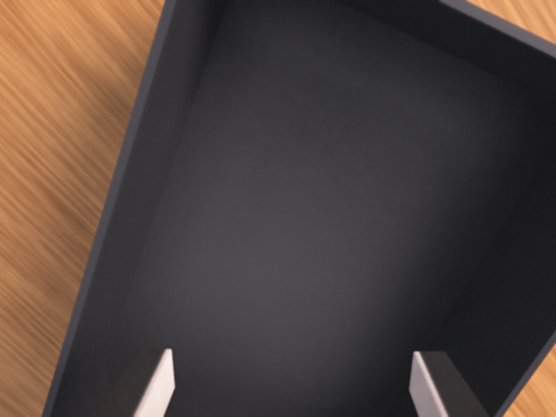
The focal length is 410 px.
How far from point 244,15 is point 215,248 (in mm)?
89

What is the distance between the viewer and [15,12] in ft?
0.49

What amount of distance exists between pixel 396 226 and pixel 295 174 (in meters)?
0.05

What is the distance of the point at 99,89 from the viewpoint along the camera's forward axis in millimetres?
157

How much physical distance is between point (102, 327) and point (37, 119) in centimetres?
8.2

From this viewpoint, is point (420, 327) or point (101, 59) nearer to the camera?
point (101, 59)

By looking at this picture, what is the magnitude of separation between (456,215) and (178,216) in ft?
0.36

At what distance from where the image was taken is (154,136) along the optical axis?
0.12 meters

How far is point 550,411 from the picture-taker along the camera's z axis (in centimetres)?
19.0

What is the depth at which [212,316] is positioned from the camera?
18.0 centimetres

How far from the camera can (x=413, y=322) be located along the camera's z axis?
17.6cm

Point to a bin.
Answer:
(354, 207)

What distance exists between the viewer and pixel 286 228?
166 millimetres

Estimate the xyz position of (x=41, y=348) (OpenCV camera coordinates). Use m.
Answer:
(-0.107, 0.064, 0.194)

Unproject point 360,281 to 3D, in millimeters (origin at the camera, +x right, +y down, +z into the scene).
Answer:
(34, 31, 172)

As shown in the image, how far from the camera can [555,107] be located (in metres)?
0.14
